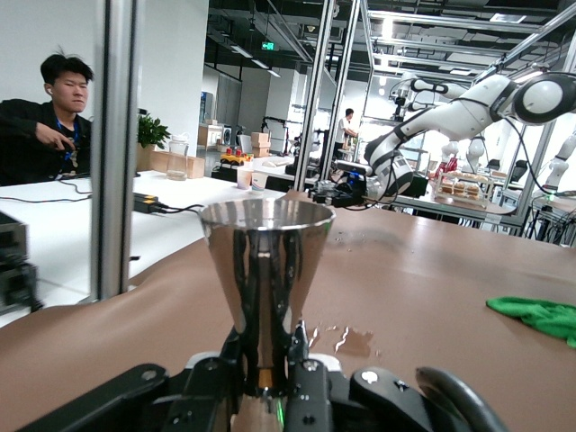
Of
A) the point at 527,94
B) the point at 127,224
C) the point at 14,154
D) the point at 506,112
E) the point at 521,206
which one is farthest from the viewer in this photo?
the point at 521,206

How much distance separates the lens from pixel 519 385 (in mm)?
468

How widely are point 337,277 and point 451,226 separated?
35.19 inches

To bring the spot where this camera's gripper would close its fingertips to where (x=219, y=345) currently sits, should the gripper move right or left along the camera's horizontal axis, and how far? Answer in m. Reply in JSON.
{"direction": "left", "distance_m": 0.083}

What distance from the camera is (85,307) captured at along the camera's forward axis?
458mm

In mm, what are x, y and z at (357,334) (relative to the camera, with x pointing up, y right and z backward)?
(-174, 102, -529)

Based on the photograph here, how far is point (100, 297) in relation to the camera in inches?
19.27

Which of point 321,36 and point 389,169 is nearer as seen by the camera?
point 389,169

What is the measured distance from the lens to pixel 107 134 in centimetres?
43.2

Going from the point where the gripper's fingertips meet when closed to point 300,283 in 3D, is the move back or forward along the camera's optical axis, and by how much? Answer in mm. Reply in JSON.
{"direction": "back", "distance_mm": 56}

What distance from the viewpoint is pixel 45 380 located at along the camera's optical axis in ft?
1.14

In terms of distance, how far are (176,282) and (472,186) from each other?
2.14 metres

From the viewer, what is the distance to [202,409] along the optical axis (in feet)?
0.29

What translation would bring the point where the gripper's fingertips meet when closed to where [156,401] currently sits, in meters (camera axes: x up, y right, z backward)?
(0.006, -0.031, 0.058)

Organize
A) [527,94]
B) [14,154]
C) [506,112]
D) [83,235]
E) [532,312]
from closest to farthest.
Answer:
[532,312]
[83,235]
[527,94]
[506,112]
[14,154]

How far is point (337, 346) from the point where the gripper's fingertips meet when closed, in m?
0.35

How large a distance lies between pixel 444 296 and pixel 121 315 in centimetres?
60.4

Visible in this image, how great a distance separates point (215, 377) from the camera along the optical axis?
0.11 metres

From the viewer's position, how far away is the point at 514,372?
19.56 inches

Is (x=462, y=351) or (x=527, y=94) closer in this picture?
(x=462, y=351)

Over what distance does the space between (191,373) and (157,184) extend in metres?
1.39

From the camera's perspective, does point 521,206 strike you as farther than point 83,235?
Yes

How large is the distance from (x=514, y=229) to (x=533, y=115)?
1397mm

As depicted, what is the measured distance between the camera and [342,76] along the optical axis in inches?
83.82

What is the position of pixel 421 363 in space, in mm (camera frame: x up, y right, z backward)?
(-199, 182, -483)

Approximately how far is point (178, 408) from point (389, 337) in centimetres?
49.8

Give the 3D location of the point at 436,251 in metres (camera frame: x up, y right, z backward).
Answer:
(-0.094, 0.435, -1.036)
